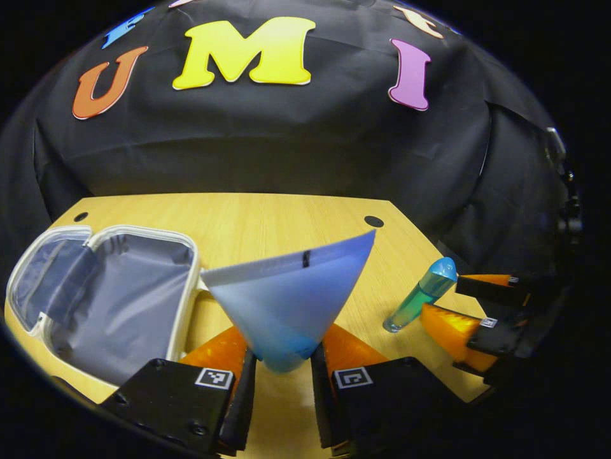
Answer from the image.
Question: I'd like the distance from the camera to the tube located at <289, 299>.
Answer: Somewhere near 0.062 m.

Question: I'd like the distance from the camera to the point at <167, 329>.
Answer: Somewhere near 0.175 m.

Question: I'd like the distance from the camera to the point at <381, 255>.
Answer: Somewhere near 0.386 m.

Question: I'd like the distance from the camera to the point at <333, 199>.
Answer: Somewhere near 0.579 m.

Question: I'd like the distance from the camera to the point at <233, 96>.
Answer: Somewhere near 0.353 m.

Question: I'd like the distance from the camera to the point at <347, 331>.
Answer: Somewhere near 0.113 m.

